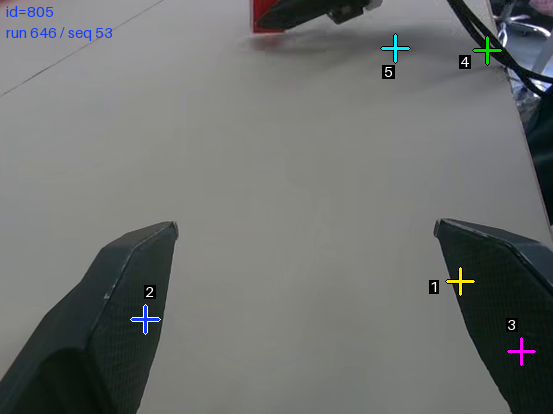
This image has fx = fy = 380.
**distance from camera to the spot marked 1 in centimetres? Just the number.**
9.1

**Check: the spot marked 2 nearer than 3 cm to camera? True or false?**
False.

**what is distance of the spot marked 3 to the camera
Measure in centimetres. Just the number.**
6.9

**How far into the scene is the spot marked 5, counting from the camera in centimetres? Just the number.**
33.5

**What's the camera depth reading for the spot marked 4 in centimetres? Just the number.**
31.4

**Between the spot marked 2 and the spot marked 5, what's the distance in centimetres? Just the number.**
33.4

